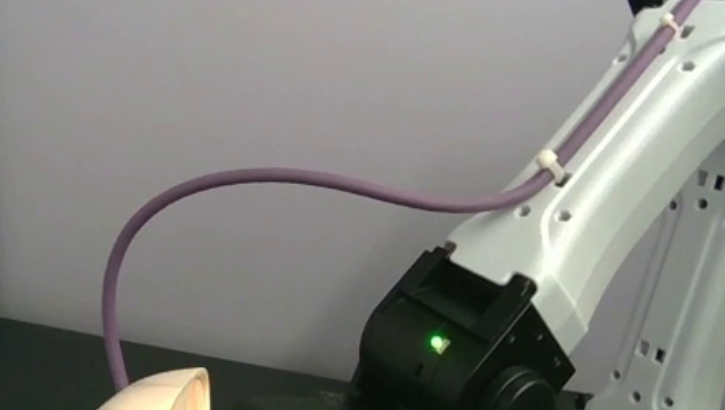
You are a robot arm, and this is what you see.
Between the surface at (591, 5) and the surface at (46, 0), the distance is 59.3cm.
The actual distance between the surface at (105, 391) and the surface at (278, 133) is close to 33.9cm.
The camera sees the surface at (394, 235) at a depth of 80.2cm.
